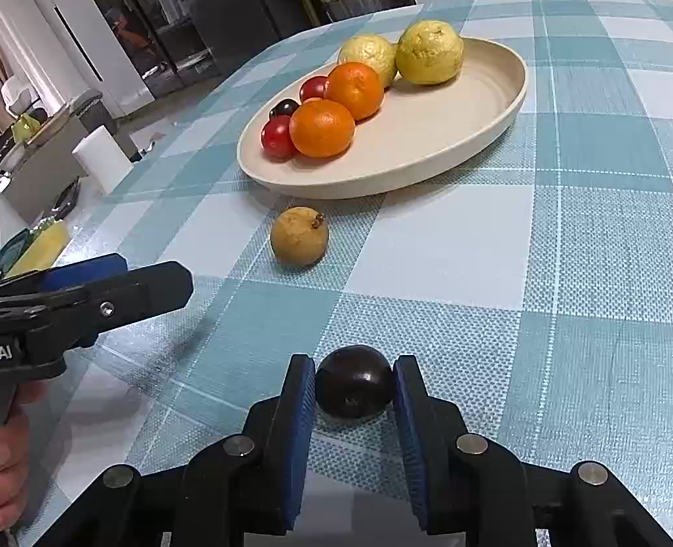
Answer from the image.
Which is farther from the spot the photo was taken from, the surface at (134,217) or the surface at (360,362)?
The surface at (134,217).
What is the depth value of the surface at (187,207)?
0.281 meters.
Judging by depth only, is the surface at (569,419) nearer to the viewer than the surface at (268,443)? (Y/N)
N.
Report the point-to-point distance between the surface at (187,207) and the surface at (360,362).
0.213 meters.
